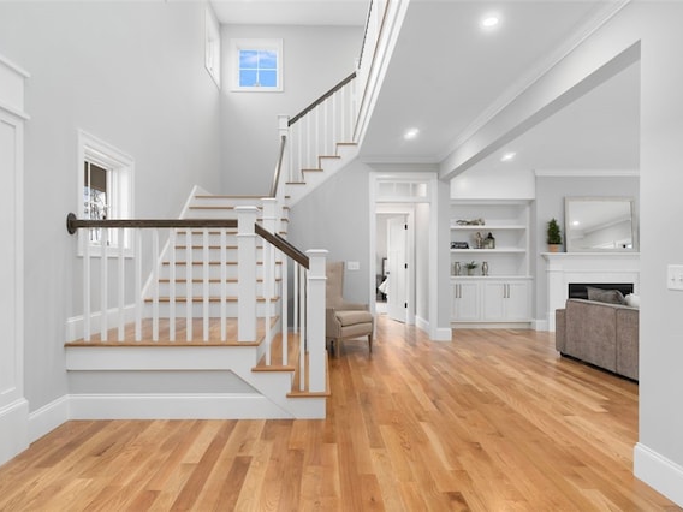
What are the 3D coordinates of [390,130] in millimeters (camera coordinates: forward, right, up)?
(4672, 534, 1383)

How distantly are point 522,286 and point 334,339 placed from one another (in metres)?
3.87

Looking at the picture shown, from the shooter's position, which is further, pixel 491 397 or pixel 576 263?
pixel 576 263

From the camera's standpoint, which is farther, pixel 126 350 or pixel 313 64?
pixel 313 64

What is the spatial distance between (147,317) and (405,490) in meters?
3.03

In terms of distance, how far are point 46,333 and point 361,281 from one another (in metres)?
4.01

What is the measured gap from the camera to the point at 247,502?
6.30 feet

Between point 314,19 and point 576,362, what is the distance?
249 inches

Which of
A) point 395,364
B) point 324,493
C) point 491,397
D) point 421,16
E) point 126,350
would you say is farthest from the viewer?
point 395,364

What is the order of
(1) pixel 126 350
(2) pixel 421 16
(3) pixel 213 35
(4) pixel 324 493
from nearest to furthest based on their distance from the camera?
(4) pixel 324 493 → (2) pixel 421 16 → (1) pixel 126 350 → (3) pixel 213 35

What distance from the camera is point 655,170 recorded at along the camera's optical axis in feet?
6.88

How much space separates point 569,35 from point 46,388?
13.0 ft

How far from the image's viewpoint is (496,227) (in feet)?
23.5

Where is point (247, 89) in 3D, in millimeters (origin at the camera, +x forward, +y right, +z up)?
(7009, -1572, 2769)

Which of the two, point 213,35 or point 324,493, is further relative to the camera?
point 213,35

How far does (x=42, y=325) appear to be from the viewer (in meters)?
2.62

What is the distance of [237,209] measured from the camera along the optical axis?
9.60 feet

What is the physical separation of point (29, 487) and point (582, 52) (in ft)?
12.7

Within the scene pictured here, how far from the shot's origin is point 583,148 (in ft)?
19.0

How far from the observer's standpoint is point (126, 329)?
339cm

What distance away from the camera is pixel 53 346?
8.96 ft

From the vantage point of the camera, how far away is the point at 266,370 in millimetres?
2926

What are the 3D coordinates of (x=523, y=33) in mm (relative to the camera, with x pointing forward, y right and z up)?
(2633, 1121, 1375)
